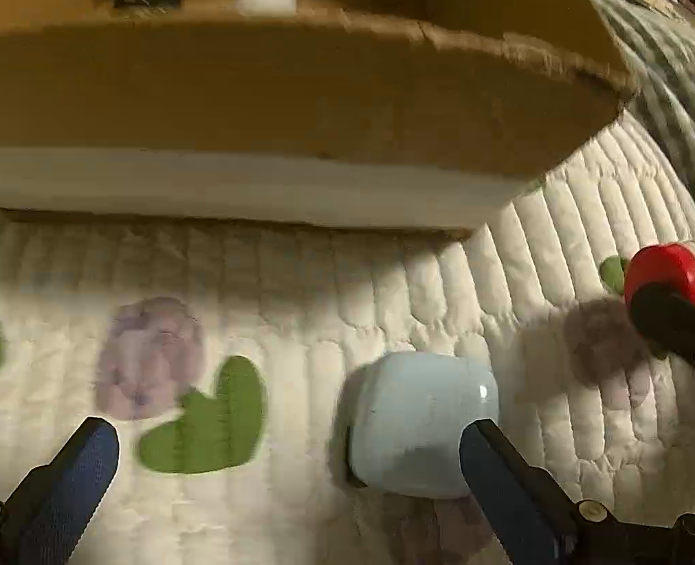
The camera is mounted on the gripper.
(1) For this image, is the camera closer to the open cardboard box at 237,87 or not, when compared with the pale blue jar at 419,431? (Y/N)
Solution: Y
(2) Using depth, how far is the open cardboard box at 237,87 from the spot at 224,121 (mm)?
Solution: 12mm
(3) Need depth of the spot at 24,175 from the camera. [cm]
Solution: 10.0cm
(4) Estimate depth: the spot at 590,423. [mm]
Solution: 139mm
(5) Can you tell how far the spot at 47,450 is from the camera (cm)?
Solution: 10.3cm
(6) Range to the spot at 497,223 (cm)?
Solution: 17.5cm
